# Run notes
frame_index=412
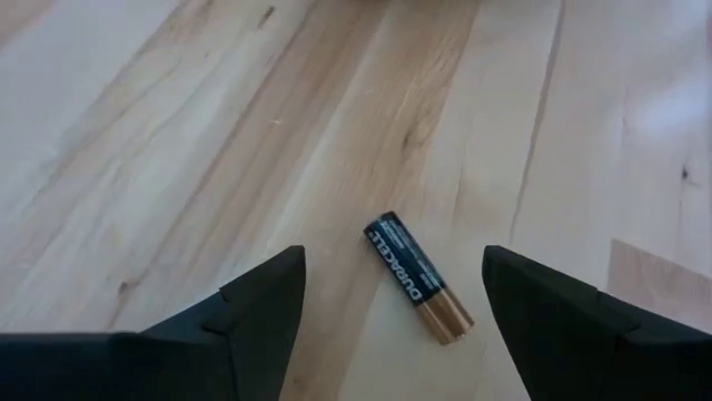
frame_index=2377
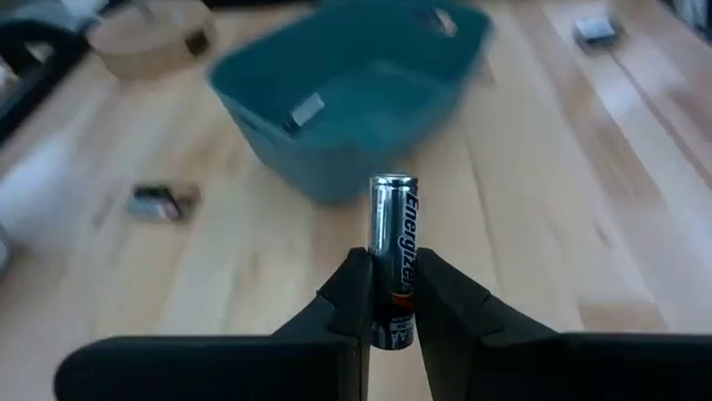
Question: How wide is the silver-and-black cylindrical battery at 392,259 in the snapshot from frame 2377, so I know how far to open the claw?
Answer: 0.010 m

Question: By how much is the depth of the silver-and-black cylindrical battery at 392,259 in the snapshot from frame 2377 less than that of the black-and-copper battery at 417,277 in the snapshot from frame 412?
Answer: 0.029 m

